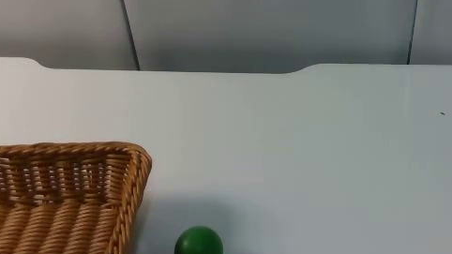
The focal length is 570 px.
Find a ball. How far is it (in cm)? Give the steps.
Position in the image: (199, 250)
Edge pixels: (173, 253), (223, 253)
Apparent size = 223 - 173 = 50 px
Real size: about 4.4 cm
Depth = focal length * real size / apparent size = 570 * 4.4 / 50 = 50.2 cm
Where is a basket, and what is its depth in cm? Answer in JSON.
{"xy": [53, 226], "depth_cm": 55.2}
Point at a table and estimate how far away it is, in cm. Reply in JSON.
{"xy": [372, 170], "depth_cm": 62.2}
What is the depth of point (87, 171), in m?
0.566
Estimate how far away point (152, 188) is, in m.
0.612
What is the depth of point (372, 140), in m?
0.663
